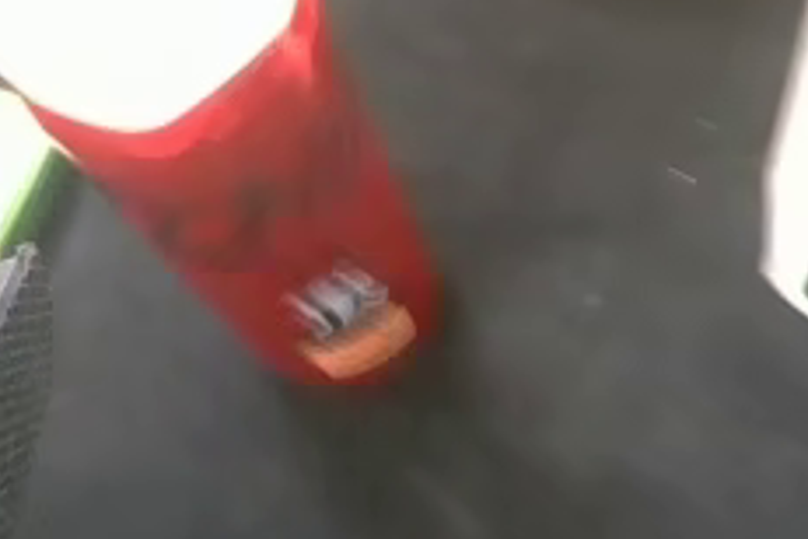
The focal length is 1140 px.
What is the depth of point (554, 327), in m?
0.30
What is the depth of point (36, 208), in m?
0.34
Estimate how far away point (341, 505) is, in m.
0.30
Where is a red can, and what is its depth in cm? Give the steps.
Pixel: (229, 145)
Edge pixels: (127, 208), (326, 32)
Apparent span = √((326 - 127)² + (208 - 32)²) = 266 px
True span ≈ 4.8 cm
Distance = focal length · true span / apparent span = 1140 · 4.8 / 266 = 20.6 cm
